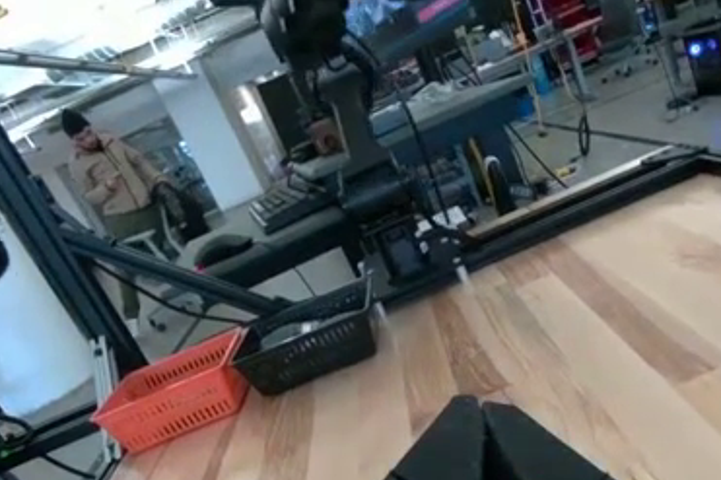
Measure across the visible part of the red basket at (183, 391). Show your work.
Actual span ≈ 14.5 cm
Edges: (103, 427), (233, 371)
Apparent span = √((233 − 103)² + (427 − 371)²) = 142 px
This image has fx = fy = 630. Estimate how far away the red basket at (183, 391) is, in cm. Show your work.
Depth = focal length × actual span / apparent span = 630 × 14.5 / 142 = 64.3 cm
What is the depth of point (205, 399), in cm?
63.9
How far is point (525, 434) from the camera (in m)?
0.087
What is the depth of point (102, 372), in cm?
71.7
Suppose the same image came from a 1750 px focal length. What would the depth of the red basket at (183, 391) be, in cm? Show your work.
Depth = focal length × actual span / apparent span = 1750 × 14.5 / 142 = 178.7 cm
